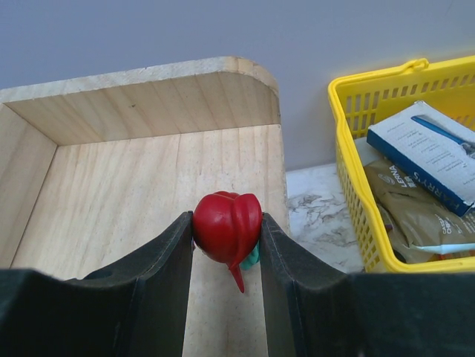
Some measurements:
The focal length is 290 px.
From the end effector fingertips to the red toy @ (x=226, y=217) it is 0.020 metres.
